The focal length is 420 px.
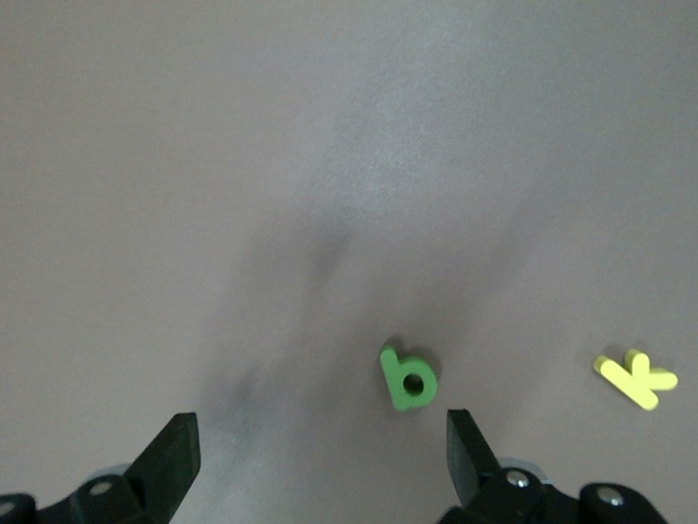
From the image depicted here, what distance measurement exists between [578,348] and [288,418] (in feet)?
0.505

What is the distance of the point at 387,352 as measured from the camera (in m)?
0.211

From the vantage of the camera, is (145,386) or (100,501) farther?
(145,386)

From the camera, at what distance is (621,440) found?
215 mm

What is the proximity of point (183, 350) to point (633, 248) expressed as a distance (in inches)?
9.25

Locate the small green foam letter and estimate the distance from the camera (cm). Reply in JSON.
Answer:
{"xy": [409, 377], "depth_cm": 21.8}

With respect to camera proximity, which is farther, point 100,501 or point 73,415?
point 73,415

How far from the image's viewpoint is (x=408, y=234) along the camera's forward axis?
21.2 centimetres

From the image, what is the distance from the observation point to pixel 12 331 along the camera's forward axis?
22.6 cm

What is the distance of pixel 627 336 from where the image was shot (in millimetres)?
211

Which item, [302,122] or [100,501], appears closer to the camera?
[100,501]

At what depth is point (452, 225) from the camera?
210mm

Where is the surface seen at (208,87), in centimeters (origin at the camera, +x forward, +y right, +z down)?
(21.0, -7.1, -8.8)

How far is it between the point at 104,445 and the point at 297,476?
0.108 meters

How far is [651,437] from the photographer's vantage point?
8.44 inches

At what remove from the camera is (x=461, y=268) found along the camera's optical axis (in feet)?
0.695

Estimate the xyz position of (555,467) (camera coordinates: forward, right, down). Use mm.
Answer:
(218, 107, 106)

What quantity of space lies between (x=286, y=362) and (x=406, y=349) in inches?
2.47
